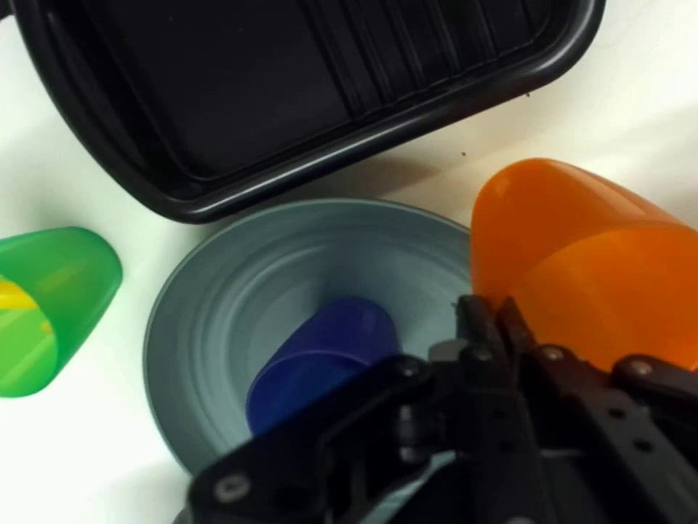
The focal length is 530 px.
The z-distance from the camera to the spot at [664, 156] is 25 cm.
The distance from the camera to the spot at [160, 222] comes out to 32 cm.
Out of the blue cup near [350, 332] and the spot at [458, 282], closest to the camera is the blue cup near [350, 332].
